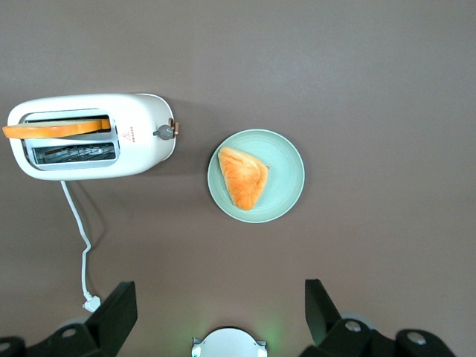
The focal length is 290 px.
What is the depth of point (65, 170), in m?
0.452
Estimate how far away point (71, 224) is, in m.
0.643
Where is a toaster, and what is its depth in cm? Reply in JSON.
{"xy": [136, 139], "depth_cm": 43.7}
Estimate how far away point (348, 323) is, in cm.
9.5
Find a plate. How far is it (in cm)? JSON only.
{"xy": [266, 145], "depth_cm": 59.2}
